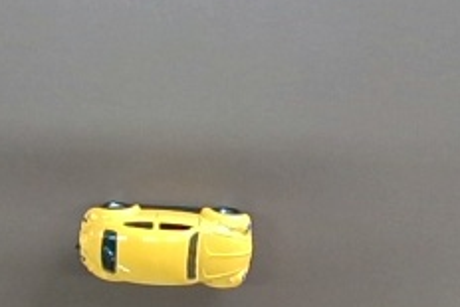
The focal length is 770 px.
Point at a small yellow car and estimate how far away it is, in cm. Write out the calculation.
Position in the image: (165, 246)
Edge pixels: (77, 242), (252, 249)
Apparent size = √((252 - 77)² + (249 - 242)²) = 175 px
Actual size ≈ 10.5 cm
Distance from the camera = focal length · actual size / apparent size = 770 · 10.5 / 175 = 46.2 cm
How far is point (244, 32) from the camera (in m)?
0.47
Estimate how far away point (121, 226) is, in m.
0.45
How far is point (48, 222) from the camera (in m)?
0.48
